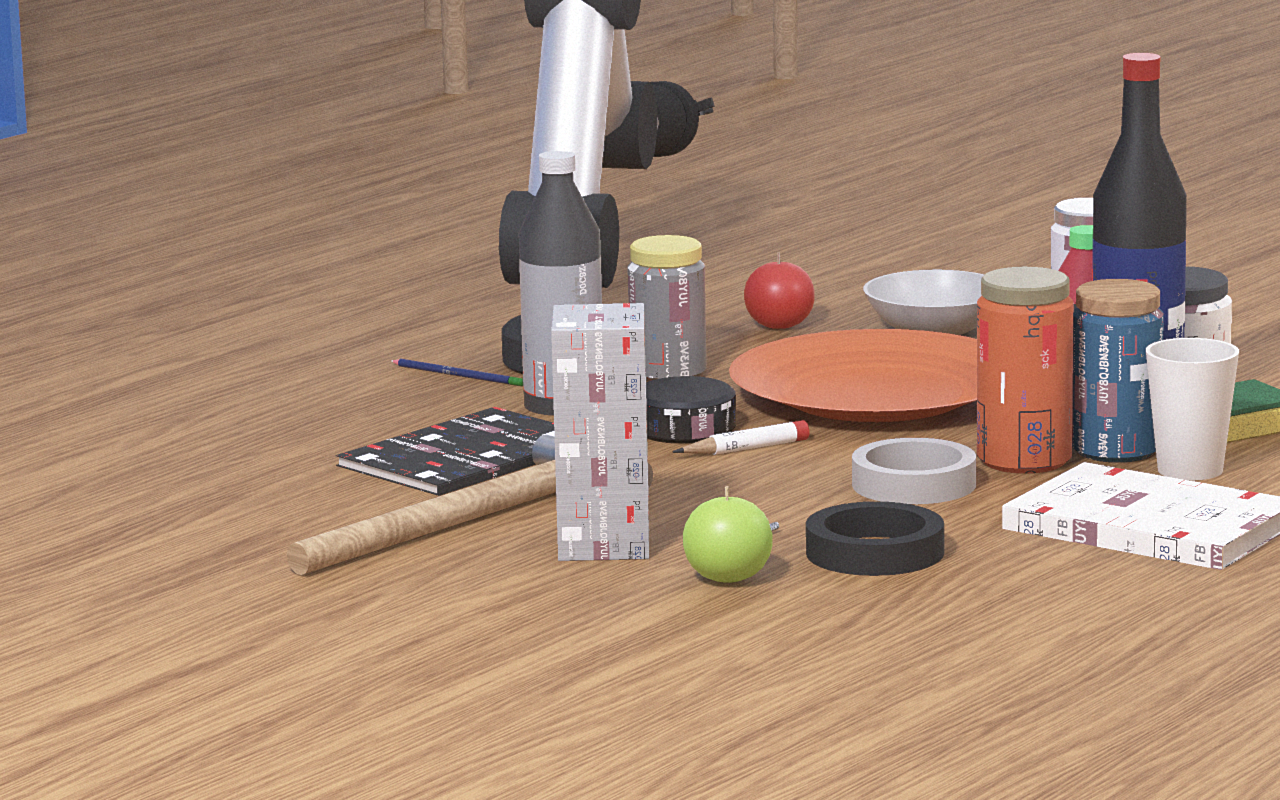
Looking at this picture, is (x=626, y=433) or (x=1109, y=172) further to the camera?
(x=1109, y=172)

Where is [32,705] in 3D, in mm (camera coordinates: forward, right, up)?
(2780, -415, -209)

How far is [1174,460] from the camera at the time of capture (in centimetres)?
320.0

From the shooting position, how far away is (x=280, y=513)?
3.17 m

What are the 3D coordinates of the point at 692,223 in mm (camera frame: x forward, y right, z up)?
(4031, 52, 175)

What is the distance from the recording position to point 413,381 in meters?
3.52

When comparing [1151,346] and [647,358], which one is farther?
[647,358]

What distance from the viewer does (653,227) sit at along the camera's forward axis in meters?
4.02

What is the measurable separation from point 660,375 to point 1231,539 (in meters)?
0.65

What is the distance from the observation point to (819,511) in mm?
3071

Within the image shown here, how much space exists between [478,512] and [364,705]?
1.294 feet

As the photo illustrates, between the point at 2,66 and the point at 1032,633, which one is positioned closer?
the point at 1032,633

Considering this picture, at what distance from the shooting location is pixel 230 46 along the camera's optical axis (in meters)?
4.92

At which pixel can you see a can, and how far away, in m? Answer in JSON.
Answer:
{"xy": [689, 409], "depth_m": 3.313}

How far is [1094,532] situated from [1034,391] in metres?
0.19

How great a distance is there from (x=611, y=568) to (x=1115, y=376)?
1.528ft

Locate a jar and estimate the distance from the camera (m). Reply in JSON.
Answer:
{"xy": [1114, 369], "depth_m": 3.222}

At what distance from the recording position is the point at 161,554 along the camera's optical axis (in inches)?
121.40

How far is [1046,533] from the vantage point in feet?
10.09
